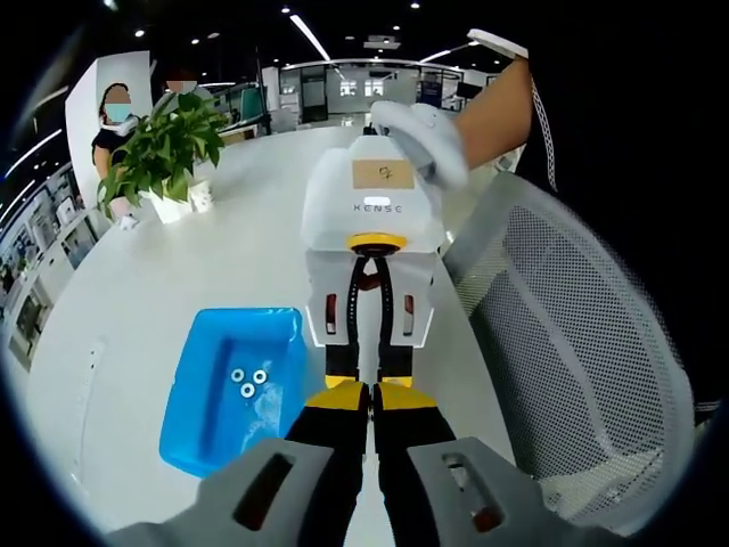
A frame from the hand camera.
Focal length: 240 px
> Taking 0.16 m as the threshold, is the spot at (507,145) beyond it from the camera? Write 1 for yes and 0 for no.
1
> State how much farther from the camera the spot at (378,81) is than the spot at (365,304). (in metres) Digits only.
3.77
> Need depth of the spot at (463,443) from the camera. (in metres) Digits only.
0.05
